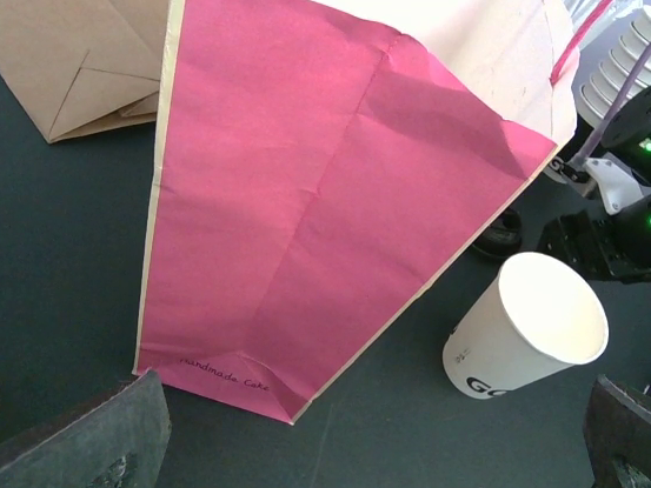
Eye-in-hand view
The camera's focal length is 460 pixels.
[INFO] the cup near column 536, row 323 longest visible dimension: 12.2 cm
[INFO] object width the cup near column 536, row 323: 8.1 cm
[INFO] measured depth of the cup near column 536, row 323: 30.2 cm
